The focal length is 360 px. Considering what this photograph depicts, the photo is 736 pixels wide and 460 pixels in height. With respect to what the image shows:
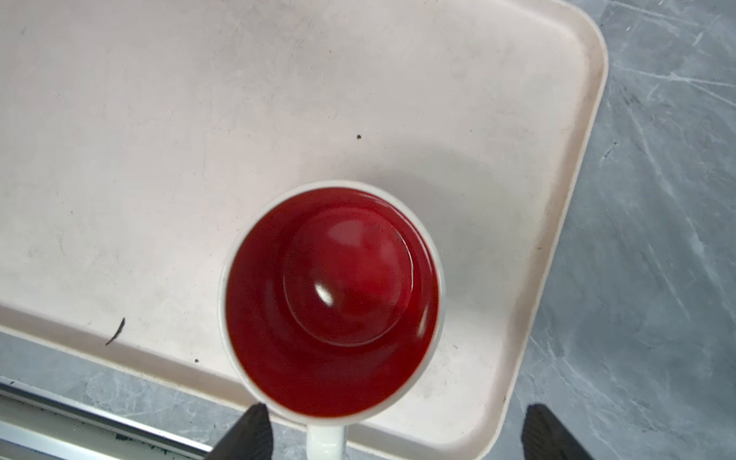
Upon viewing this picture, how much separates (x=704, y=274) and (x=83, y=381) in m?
0.385

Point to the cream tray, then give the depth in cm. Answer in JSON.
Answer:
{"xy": [124, 72], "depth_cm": 22.3}

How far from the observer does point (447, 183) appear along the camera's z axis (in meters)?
0.217

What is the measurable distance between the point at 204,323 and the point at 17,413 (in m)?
0.112

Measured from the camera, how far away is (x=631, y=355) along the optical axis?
8.45 inches

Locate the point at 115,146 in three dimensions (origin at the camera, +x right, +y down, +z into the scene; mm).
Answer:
(-144, -45, 223)

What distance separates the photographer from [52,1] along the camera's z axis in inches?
8.84

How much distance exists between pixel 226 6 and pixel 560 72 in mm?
208

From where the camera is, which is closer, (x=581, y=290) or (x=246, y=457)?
(x=246, y=457)

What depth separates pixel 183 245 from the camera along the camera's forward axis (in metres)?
0.222

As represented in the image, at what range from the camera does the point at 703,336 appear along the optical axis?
213 mm

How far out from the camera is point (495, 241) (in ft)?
0.706

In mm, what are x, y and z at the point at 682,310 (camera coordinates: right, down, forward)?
(204, 49, 214)

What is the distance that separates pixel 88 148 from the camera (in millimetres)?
223

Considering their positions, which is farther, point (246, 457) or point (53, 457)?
point (53, 457)

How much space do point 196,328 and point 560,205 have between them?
22.4cm

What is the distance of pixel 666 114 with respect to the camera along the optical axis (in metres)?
0.216
